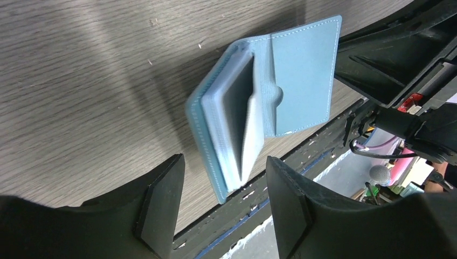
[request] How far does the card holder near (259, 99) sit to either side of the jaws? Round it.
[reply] 0.03 m right.
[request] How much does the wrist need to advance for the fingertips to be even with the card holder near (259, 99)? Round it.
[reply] 0.06 m.
